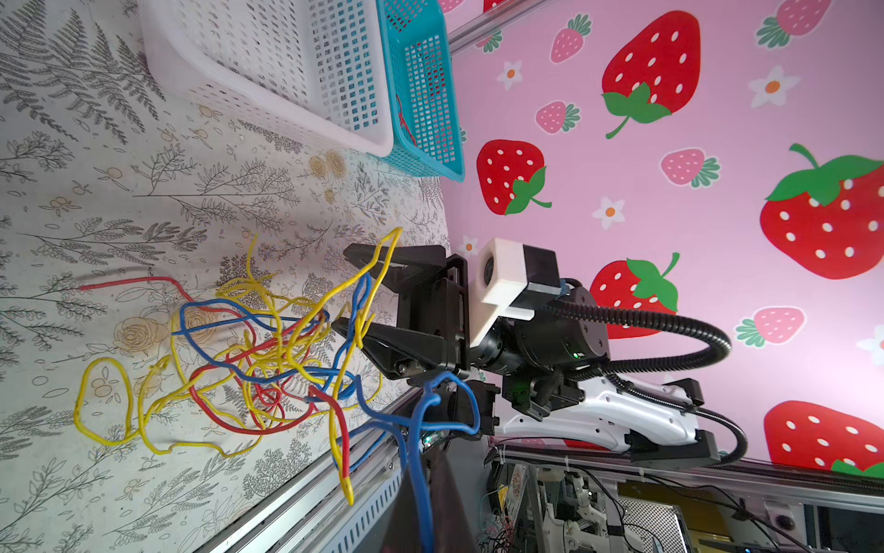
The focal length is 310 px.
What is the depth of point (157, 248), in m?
0.267
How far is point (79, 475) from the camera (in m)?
0.213
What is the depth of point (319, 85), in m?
0.434
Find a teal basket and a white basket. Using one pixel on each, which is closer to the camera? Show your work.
Teal basket: at (410, 70), depth ≈ 68.1 cm
White basket: at (283, 62), depth ≈ 39.9 cm
Depths: 39.9 < 68.1
Closer: white basket
